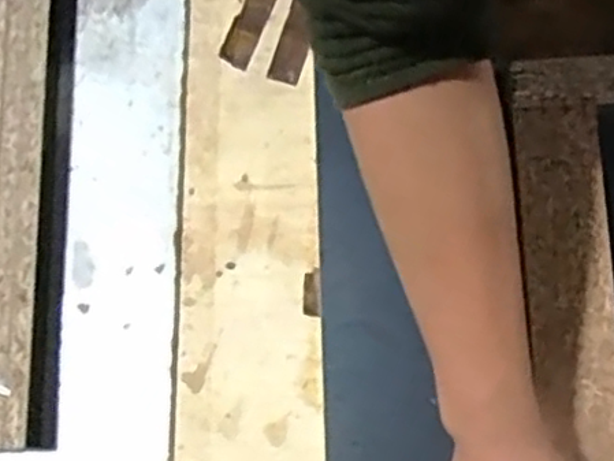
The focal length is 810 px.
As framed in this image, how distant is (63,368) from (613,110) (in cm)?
36.1

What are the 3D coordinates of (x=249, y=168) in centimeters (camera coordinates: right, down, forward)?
(-3.5, -3.8, 51.9)

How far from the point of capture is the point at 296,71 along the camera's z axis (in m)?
0.534

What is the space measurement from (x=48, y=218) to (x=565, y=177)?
310 mm

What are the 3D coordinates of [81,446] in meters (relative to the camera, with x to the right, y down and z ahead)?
(-0.131, 0.128, 0.494)

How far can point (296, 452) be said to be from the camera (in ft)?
1.556

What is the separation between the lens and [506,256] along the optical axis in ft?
1.186

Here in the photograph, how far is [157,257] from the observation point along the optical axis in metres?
0.511

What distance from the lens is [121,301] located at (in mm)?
506

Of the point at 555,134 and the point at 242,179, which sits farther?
the point at 242,179

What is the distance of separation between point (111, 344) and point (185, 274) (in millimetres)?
59

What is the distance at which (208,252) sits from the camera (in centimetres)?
50.8

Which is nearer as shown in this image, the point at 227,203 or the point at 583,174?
the point at 583,174

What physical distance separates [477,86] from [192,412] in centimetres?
26.2

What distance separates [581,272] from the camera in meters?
0.442

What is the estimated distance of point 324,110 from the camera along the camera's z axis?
1.663ft

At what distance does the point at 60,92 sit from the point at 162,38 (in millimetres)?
72

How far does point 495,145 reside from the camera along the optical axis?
35.3cm

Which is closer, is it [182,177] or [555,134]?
[555,134]

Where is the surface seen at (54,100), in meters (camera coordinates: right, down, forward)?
(-0.155, -0.081, 0.531)

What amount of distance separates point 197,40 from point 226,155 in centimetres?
8.1
